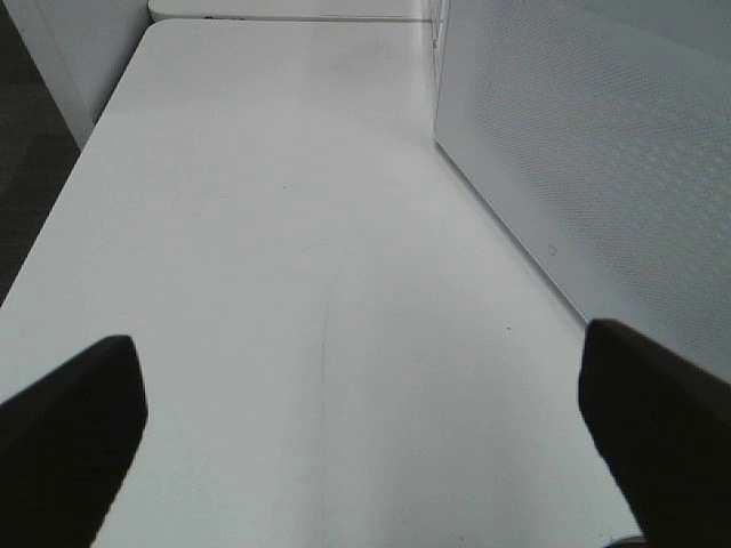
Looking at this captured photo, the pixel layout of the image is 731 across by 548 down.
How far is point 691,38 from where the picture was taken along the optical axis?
0.264 metres

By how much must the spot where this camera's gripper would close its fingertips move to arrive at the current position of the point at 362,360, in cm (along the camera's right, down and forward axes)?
(0.0, 4.9, 29.0)

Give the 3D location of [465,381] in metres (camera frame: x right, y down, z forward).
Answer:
(0.072, 0.094, 0.399)

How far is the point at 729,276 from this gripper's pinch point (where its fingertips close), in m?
0.249

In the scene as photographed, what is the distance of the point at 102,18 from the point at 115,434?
0.612 metres

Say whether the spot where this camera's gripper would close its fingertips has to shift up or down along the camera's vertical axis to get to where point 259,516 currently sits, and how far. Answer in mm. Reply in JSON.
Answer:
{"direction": "down", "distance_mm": 130}

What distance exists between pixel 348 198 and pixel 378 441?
226 millimetres

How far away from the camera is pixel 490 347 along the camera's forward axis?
417 millimetres

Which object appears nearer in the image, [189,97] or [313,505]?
[313,505]

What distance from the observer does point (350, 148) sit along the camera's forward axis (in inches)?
22.03

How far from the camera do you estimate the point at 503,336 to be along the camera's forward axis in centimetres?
42.2

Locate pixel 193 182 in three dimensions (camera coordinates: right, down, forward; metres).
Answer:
(-0.159, -0.063, 0.531)

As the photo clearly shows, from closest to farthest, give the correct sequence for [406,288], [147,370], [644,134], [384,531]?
[644,134] → [384,531] → [147,370] → [406,288]

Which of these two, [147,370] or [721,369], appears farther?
[147,370]

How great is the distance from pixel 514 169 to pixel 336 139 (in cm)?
20.2

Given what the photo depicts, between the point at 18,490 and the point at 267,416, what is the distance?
0.314 m

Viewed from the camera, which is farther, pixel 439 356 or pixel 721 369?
pixel 439 356

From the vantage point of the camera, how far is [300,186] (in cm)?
52.6

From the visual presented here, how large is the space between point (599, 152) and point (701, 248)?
0.083 metres

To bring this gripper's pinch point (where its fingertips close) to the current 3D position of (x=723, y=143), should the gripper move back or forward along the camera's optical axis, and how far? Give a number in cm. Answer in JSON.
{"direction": "forward", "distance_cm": 14.6}

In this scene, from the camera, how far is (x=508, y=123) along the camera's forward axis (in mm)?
423

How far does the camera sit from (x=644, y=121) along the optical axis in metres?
0.306

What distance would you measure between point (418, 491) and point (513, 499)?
5.8cm

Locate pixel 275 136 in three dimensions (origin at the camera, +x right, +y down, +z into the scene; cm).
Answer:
(-8.9, -11.4, 57.2)

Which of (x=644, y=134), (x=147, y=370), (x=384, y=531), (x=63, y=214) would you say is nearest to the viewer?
(x=644, y=134)

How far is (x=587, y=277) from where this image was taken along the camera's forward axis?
0.400m

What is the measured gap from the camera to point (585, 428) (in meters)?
0.378
